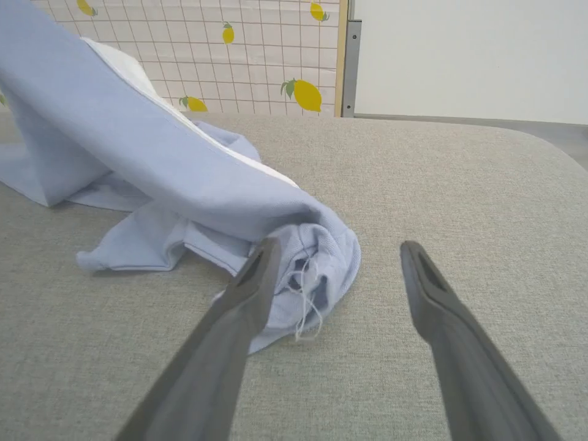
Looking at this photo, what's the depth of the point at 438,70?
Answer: 97.0 centimeters.
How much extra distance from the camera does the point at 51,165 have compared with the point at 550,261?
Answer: 3.7 centimeters.
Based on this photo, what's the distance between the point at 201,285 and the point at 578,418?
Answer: 24.4 centimeters.
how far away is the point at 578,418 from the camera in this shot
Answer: 14.6 centimeters.
